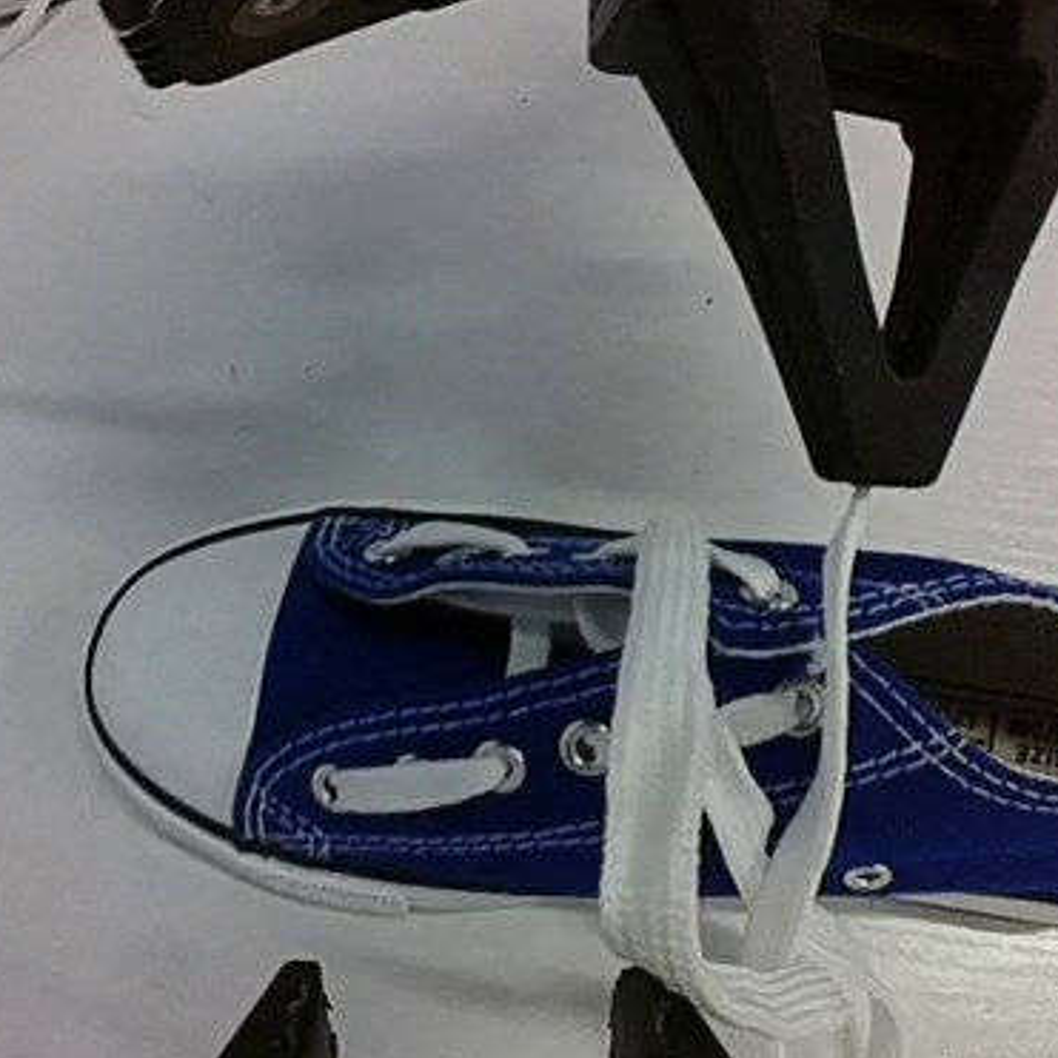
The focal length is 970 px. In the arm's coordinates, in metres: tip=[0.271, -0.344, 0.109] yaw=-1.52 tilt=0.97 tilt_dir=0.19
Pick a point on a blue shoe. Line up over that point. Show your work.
Blue shoe: pixel (352, 702)
Spot straight below the gripper: (588, 992)
Gap right in the picture ≈ -0.038 m
Gap up in the picture ≈ 0.053 m
Picture right, in the arm's axes = (cos(yaw), sin(yaw)) = (cos(-1.52), sin(-1.52)) = (0.051, -0.999)
Picture up, in the arm's axes = (-sin(yaw), cos(yaw)) = (0.999, 0.051)
Move = gap right * picture right + gap up * picture up = -0.038 * (0.051, -0.999) + 0.053 * (0.999, 0.051) = (0.051, 0.041) m
New position = tip + move = (0.271, -0.344) + (0.051, 0.041) = (0.322, -0.303) m
Distance to move = sqrt(0.051^2 + 0.041^2) = 0.065 m
Lined up already (within 0.02 m)? 0.065 >= 0.02, so no
